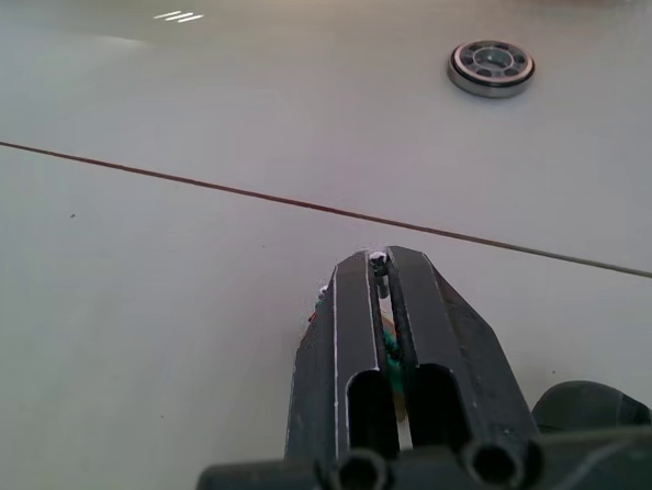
### Find which of pixel <172, 273> and the small screw near <377, 260> lies farther from the camera. Reply in plain English.
Looking at pixel <172, 273> and the small screw near <377, 260>, the one further back is pixel <172, 273>.

### Find which of pixel <555, 274> and pixel <364, 345> lies farther from the camera. Reply in plain English.
Looking at pixel <555, 274> and pixel <364, 345>, the one further back is pixel <555, 274>.

### Find which of pixel <398, 390> and pixel <476, 36> lies farther from the camera. Reply in plain English.
Looking at pixel <398, 390> and pixel <476, 36>, the one further back is pixel <476, 36>.

### What's the range from the camera to pixel <408, 232>? Reply in plain English.
Along the camera's viewing axis, pixel <408, 232> is 19.1 centimetres out.

